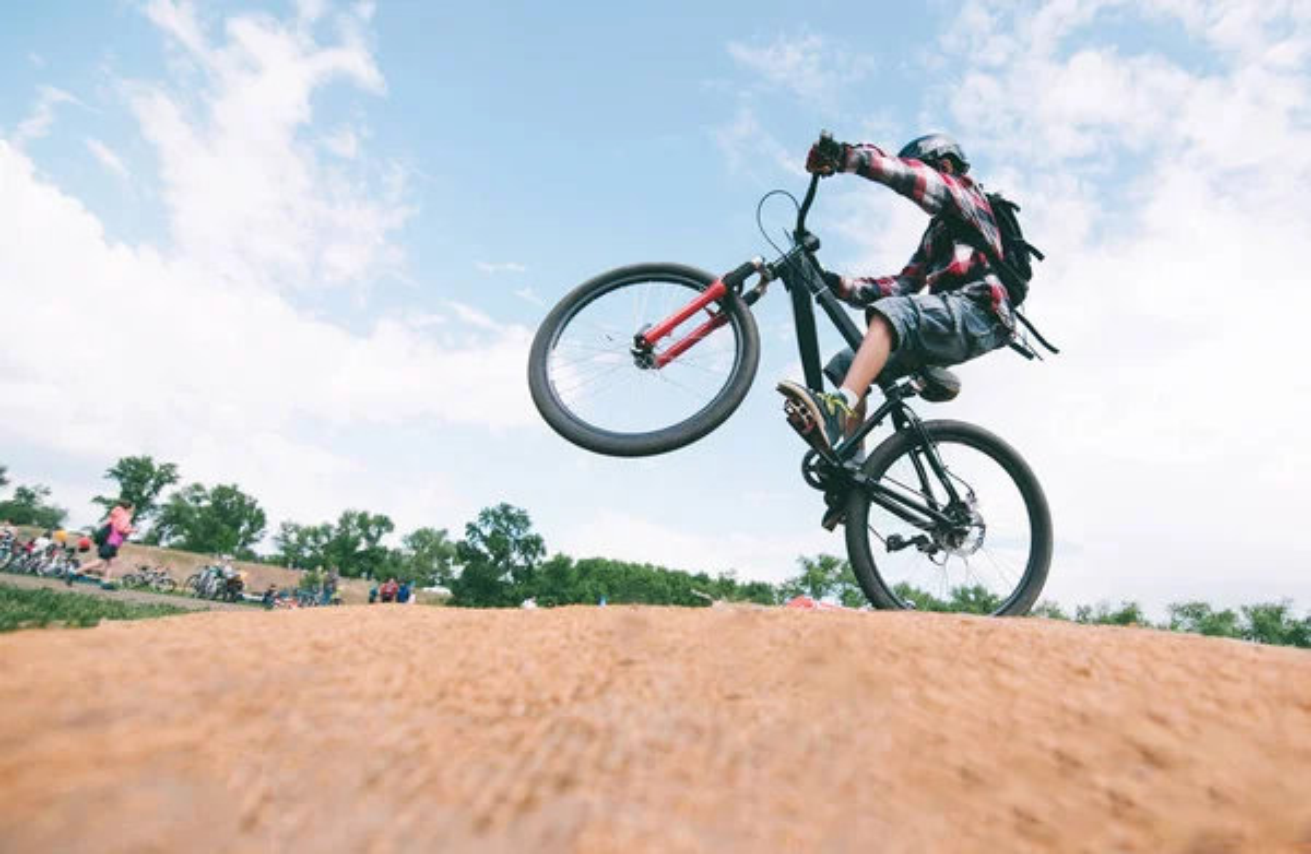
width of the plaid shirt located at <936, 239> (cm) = 55.5
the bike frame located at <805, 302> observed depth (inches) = 113.3
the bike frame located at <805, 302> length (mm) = 1119
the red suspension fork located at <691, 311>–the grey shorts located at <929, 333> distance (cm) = 77.7
